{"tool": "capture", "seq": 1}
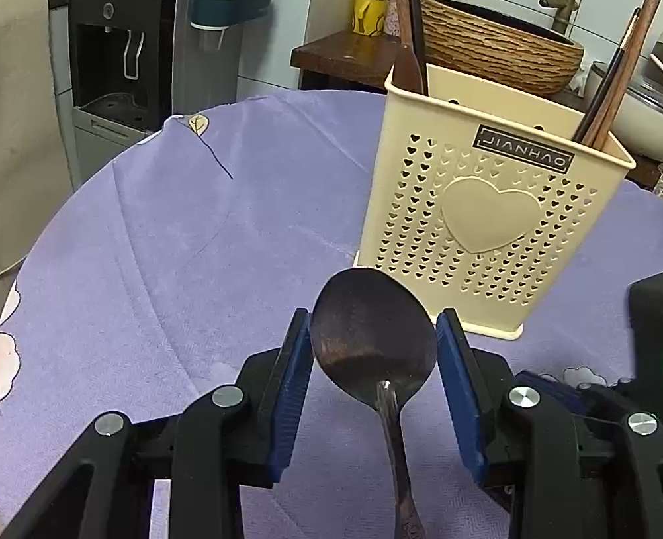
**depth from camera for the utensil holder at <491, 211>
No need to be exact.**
21 cm

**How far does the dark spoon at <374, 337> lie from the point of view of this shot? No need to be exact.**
11 cm

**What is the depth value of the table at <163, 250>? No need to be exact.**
29 cm

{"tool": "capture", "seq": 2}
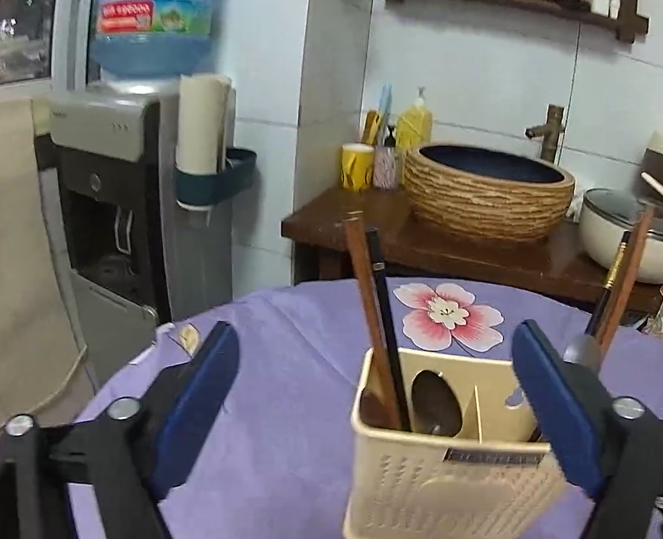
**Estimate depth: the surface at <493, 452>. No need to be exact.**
18 cm

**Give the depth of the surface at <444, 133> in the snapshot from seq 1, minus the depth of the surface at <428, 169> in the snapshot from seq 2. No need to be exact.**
-56 cm

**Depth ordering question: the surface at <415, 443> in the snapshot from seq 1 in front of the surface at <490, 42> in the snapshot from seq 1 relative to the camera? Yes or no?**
yes

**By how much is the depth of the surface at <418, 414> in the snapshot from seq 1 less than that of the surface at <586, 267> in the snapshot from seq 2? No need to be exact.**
48 cm

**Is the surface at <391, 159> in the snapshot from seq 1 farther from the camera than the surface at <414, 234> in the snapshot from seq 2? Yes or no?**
no

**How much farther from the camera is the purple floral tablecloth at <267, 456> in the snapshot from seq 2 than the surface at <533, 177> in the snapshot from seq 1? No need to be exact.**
15 cm

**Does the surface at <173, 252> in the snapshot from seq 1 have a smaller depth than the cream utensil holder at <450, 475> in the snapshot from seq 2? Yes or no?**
no

